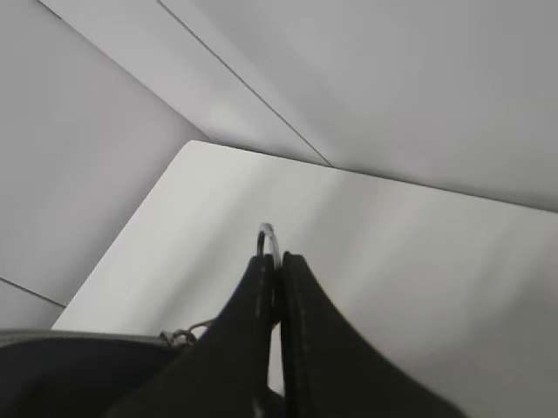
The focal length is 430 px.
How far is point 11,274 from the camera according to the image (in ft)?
2.15

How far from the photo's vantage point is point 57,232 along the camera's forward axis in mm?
671

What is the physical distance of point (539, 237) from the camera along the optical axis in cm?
19.3

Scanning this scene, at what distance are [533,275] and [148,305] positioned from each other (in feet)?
1.19

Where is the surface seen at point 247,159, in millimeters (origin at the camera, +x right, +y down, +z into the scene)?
(-36, -36, 458)

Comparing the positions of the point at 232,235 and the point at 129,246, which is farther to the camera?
the point at 129,246

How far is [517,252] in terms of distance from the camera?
0.648 ft

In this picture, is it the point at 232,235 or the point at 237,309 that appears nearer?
the point at 237,309

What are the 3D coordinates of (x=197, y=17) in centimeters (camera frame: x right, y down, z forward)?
(-5.1, -10.7, 26.2)

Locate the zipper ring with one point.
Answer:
(268, 235)

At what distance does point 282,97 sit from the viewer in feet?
0.97

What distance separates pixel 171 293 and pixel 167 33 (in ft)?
0.79

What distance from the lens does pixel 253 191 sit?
0.41 m

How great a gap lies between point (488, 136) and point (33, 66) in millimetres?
613

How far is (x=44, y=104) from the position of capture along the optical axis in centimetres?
61.4

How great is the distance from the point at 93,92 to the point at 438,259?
57.9 centimetres

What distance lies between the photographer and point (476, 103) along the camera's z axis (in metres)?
0.17

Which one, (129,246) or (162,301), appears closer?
(162,301)
